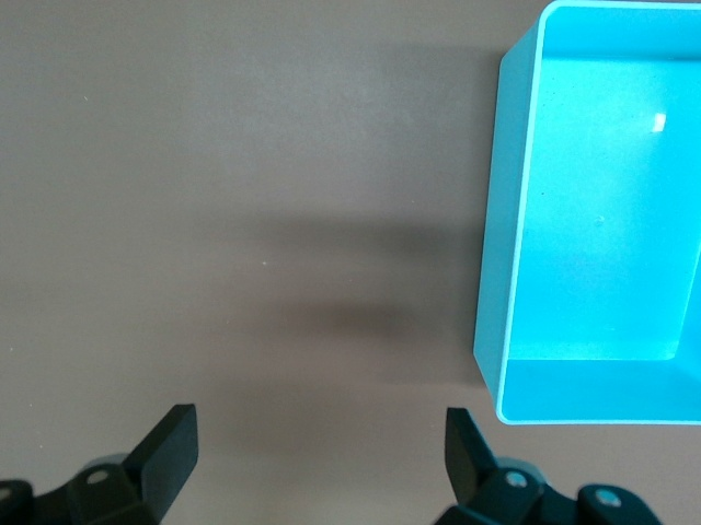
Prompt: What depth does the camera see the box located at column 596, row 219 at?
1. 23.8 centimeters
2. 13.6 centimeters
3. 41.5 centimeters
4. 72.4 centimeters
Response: 3.

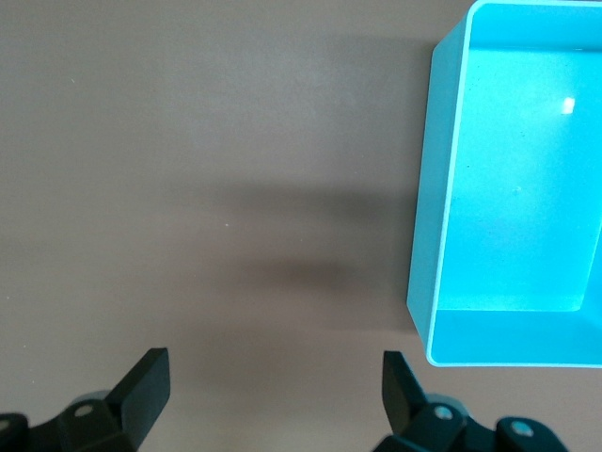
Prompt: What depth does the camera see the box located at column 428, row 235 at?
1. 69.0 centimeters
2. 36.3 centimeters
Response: 2.

